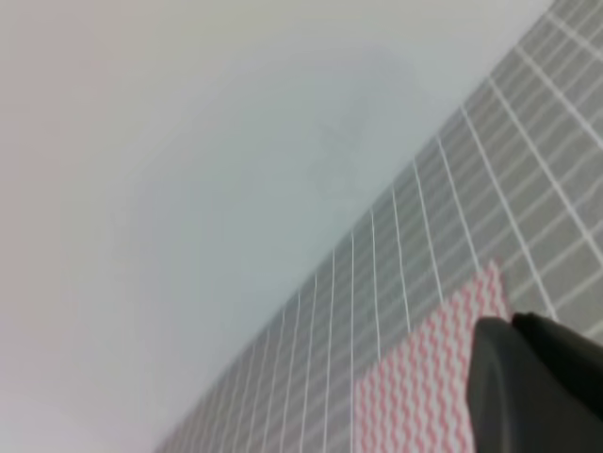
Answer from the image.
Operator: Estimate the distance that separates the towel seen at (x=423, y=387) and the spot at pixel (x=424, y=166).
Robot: 32.9 cm
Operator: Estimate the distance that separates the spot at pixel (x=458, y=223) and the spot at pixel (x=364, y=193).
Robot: 24.9 cm
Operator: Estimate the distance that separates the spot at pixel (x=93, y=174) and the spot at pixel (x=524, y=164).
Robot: 55.2 cm
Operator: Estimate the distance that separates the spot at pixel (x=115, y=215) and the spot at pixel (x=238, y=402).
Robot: 33.8 cm
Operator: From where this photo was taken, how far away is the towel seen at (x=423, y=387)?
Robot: 47.3 cm
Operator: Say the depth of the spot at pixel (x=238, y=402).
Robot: 88.4 cm
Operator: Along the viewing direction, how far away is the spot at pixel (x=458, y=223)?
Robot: 56.6 cm
